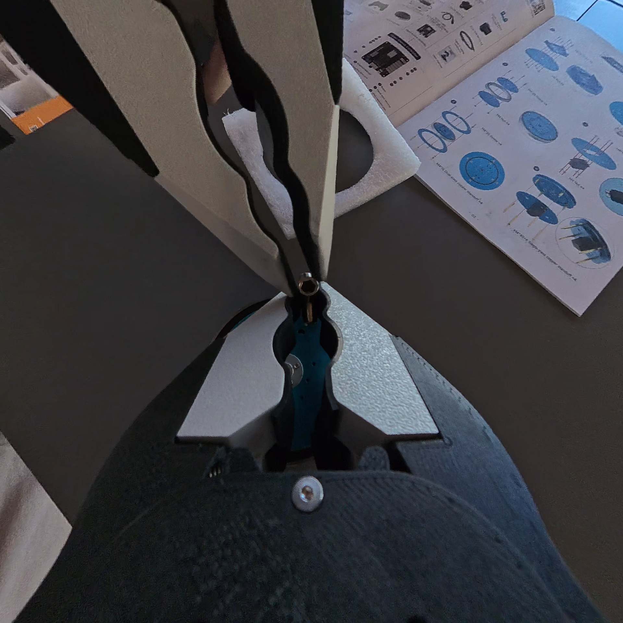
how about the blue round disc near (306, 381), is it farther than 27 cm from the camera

no

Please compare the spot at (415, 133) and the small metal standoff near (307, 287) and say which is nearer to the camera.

the small metal standoff near (307, 287)

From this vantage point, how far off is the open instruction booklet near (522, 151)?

23.3 cm

